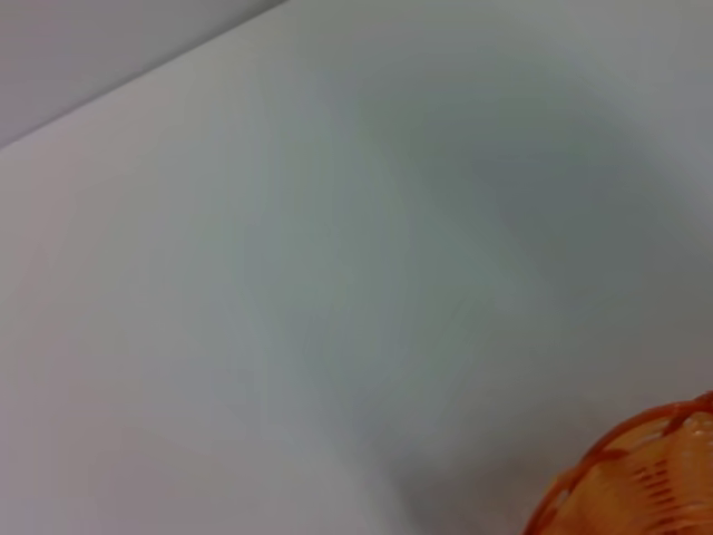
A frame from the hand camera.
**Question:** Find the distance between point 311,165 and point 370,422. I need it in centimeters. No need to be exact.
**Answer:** approximately 11 centimeters

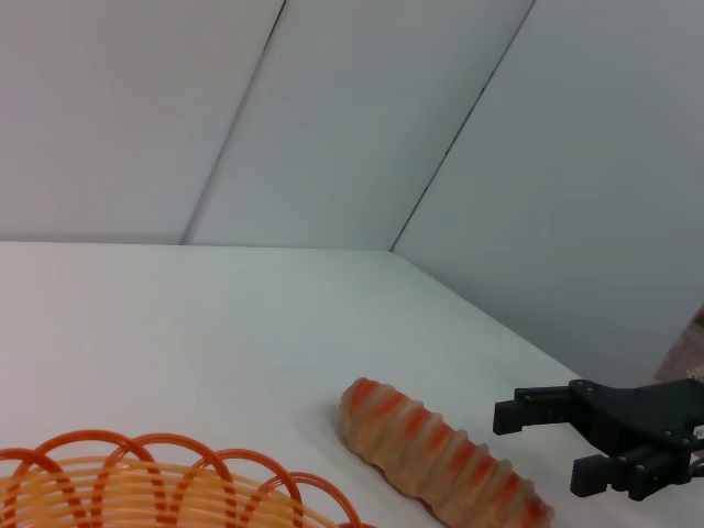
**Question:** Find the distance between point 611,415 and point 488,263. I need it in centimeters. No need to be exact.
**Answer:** approximately 49 centimeters

